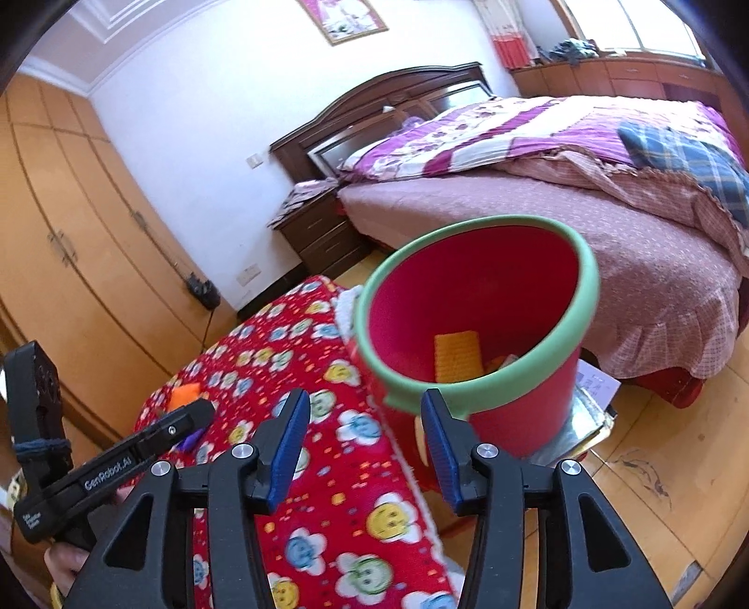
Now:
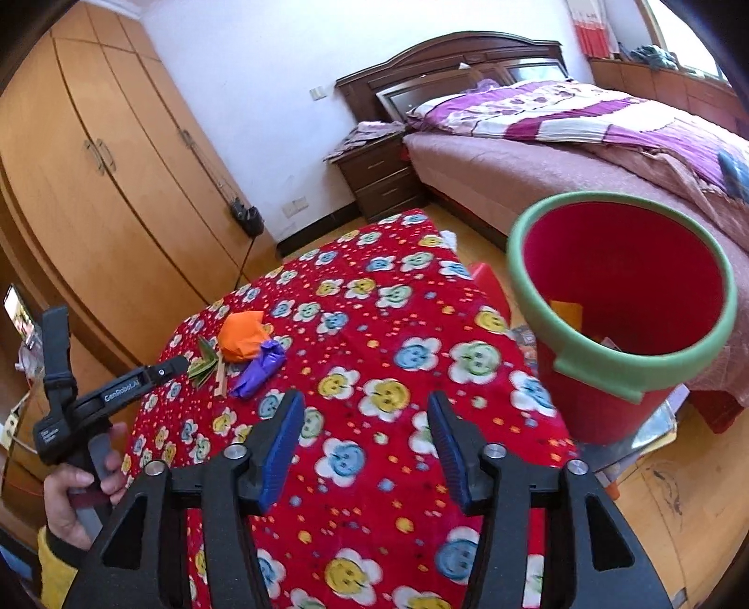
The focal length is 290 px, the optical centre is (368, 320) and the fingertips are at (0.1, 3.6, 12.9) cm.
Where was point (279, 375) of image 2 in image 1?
[209, 431]
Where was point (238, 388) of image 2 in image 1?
[182, 444]
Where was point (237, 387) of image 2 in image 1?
[181, 443]
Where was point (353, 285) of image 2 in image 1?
[259, 355]
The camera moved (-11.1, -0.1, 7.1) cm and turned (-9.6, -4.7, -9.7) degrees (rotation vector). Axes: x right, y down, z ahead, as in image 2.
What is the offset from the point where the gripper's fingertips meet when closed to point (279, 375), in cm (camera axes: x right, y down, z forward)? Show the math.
In image 1: (209, 431)
Lens distortion: too large to triangulate
Depth: about 28.8 cm
Right of the camera: about -9.3 cm
Down from the camera: about 5.7 cm
Offset = (right, down, depth) - fingertips = (-9.3, 5.7, 28.8) - (0.1, 3.6, 12.9) = (-9.4, 2.1, 15.9) cm
Between the fingers? no
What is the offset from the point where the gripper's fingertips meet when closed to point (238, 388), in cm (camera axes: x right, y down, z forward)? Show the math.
In image 1: (182, 444)
Lens distortion: too large to triangulate
Depth: about 27.4 cm
Right of the camera: about -13.5 cm
Down from the camera: about 7.1 cm
Offset = (right, down, depth) - fingertips = (-13.5, 7.1, 27.4) - (0.1, 3.6, 12.9) = (-13.6, 3.5, 14.5) cm
Between the fingers? no
